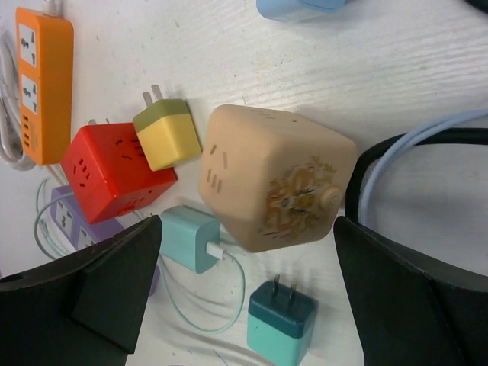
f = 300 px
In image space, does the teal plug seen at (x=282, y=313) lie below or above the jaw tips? The teal plug seen at (x=282, y=313) appears below the jaw tips in the camera image.
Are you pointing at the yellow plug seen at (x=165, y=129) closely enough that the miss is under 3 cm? no
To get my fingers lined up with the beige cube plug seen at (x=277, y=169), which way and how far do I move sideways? 1.2 cm right, roughly.
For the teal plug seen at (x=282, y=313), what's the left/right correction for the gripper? Roughly 2.2 cm right for the teal plug seen at (x=282, y=313).
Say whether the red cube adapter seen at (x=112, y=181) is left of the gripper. yes
